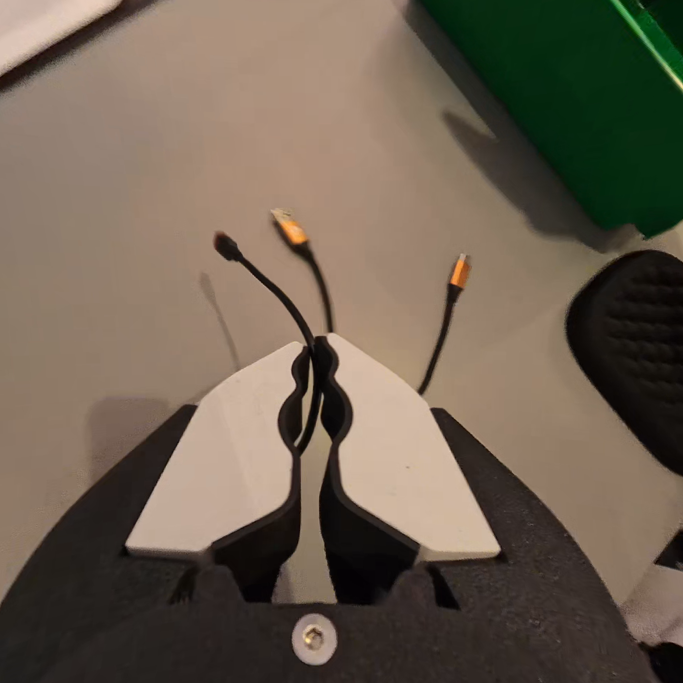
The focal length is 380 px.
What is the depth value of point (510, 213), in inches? Close to 13.1 in.
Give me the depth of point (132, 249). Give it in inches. Maybe 10.4 in.
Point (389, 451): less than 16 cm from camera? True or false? true
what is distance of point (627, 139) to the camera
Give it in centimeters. Its depth is about 28.8 cm.
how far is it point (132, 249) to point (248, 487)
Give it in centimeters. The distance is about 25.0 cm.
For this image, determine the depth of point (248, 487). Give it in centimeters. It's roughly 7.1 cm from the lens.
